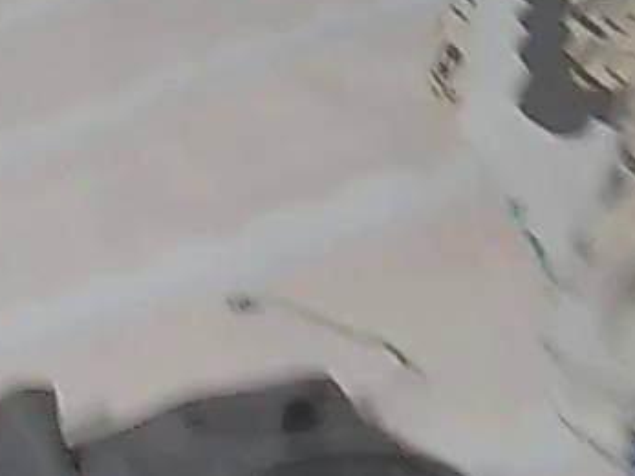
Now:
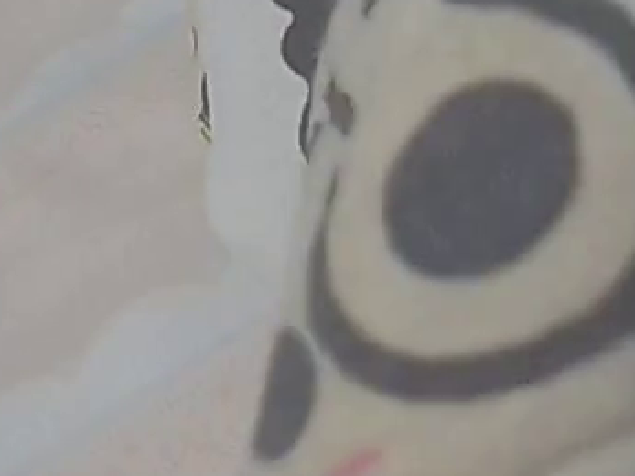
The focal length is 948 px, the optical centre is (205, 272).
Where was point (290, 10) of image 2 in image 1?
[526, 28]
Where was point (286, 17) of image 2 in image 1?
[523, 32]
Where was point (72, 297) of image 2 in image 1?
[328, 161]
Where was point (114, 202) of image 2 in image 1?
[364, 111]
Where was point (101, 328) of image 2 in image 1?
[348, 183]
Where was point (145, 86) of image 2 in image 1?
[392, 46]
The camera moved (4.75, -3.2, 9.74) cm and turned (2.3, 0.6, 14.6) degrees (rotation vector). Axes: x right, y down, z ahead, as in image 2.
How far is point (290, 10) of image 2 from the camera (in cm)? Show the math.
Match in image 1: (526, 28)
Lens distortion: too large to triangulate
Depth ≈ 11.9 cm
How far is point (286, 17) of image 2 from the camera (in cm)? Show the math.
Match in image 1: (523, 32)
Lens distortion: too large to triangulate
Depth ≈ 11.9 cm
